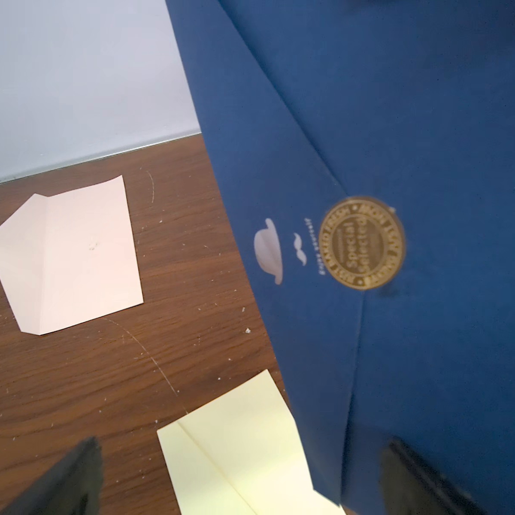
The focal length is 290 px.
How far sideways must you move the gripper to be aligned with the blue envelope at (468,111)? Answer in a sentence.
The left-right offset of the blue envelope at (468,111) with respect to the end effector is 4.1 centimetres right.
How far sideways must you move the gripper to be aligned with the cream envelope at (62,249)? Answer in a sentence.
The left-right offset of the cream envelope at (62,249) with respect to the end effector is 22.5 centimetres left.
How far sideways must you move the gripper to be aligned with the gold seal at (362,242)? Answer in a sentence.
The left-right offset of the gold seal at (362,242) with respect to the end effector is 3.1 centimetres right.
